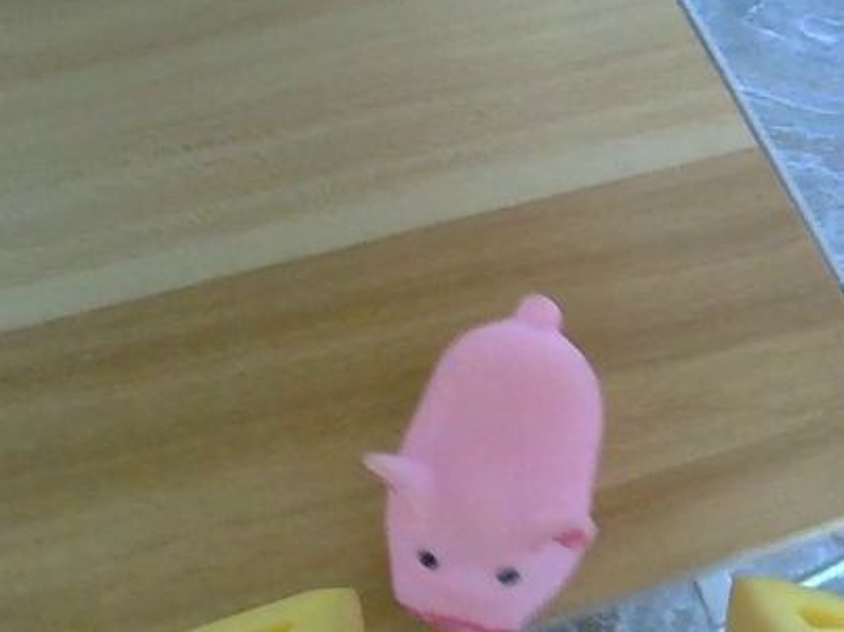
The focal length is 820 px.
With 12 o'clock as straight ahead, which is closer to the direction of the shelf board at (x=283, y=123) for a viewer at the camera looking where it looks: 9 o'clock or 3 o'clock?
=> 9 o'clock
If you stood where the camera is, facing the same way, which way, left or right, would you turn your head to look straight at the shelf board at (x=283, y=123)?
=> left
